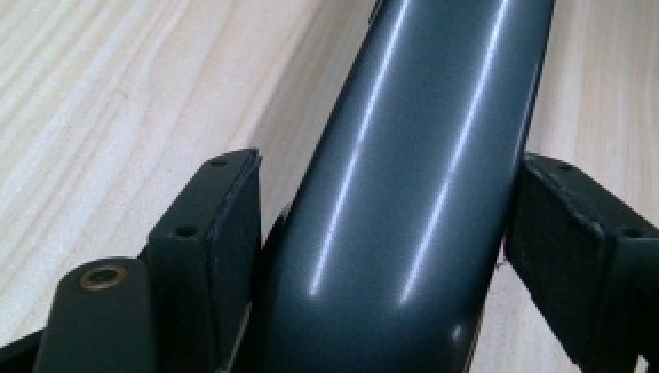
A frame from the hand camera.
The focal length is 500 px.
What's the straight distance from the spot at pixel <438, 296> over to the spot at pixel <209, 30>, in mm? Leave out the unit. 148
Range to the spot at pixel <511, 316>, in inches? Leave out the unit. 6.2
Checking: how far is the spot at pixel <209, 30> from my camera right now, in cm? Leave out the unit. 19.2
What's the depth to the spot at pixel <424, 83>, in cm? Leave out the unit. 9.8
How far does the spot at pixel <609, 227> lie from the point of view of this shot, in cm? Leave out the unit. 7.1
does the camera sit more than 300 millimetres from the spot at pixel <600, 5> No
